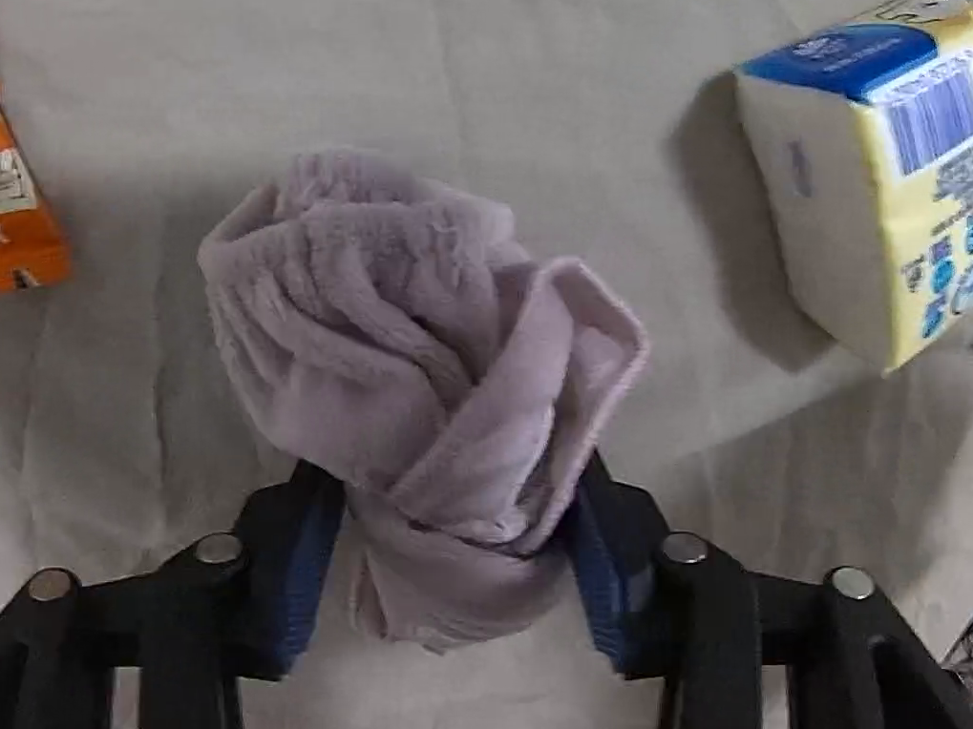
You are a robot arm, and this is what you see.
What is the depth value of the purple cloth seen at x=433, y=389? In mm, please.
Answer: Approximately 92 millimetres
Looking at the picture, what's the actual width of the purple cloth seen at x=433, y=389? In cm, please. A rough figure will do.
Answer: Approximately 6 centimetres
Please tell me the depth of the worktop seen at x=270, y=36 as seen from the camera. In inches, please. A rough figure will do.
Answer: Approximately 4 inches
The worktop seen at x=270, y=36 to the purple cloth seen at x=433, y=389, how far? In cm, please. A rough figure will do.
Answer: Approximately 8 centimetres
